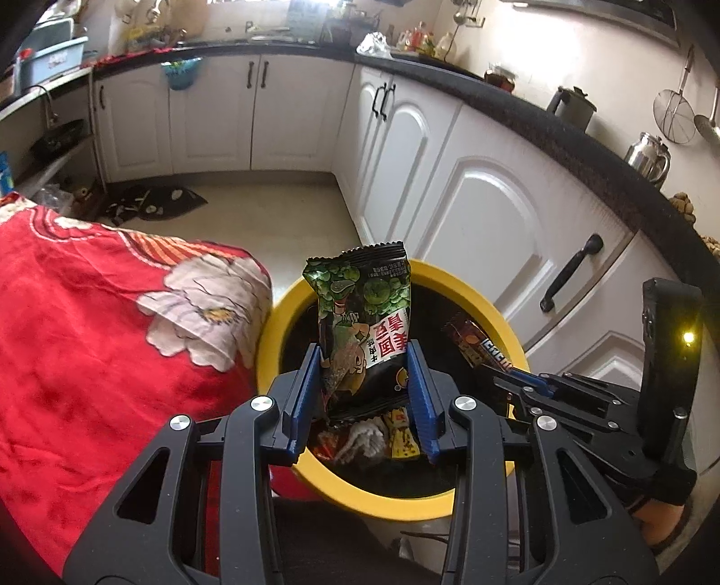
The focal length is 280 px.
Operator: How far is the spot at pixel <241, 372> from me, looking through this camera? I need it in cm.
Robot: 16.7 cm.
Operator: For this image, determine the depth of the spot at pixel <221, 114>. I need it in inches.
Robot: 37.7 in.
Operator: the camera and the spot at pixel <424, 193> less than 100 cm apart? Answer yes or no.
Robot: Yes.
